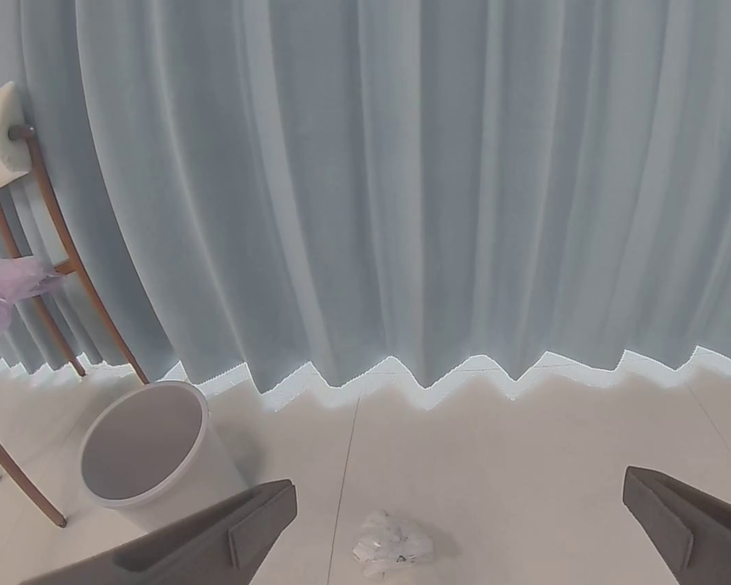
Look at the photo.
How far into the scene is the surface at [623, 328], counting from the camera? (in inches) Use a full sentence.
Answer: The photo places the surface at [623, 328] at a depth of 24.3 inches.
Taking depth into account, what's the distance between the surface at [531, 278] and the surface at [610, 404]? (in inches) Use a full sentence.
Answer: The distance from the surface at [531, 278] to the surface at [610, 404] is 14.2 inches.
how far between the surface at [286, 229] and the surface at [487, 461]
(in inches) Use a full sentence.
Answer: The segment joining the surface at [286, 229] and the surface at [487, 461] has a length of 21.5 inches.
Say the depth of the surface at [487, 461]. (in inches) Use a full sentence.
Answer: The depth of the surface at [487, 461] is 23.5 inches.
